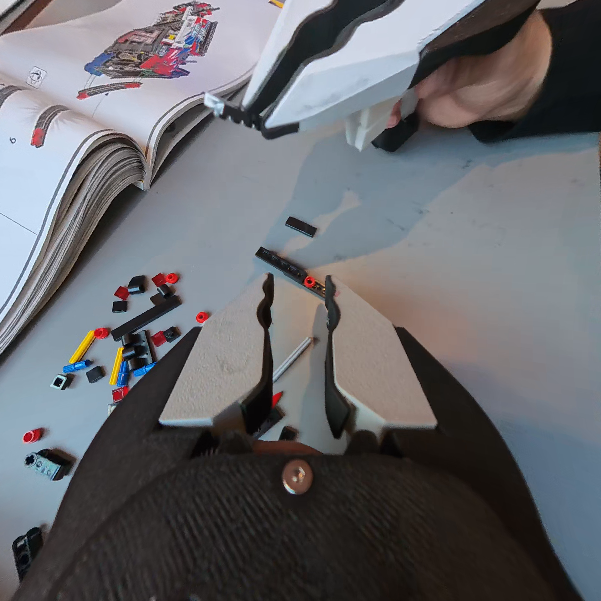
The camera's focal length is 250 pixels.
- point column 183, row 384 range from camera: 7.2 centimeters.
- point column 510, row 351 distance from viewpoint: 16.7 centimeters.
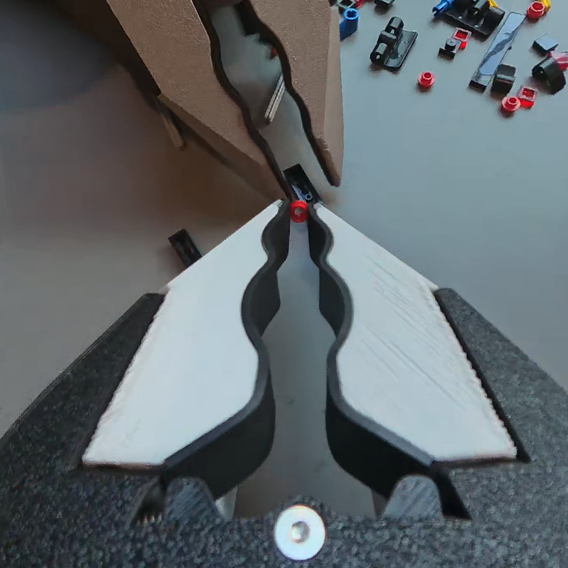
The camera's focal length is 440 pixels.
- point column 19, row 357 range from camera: 17.7 centimeters.
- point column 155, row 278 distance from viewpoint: 18.1 centimeters.
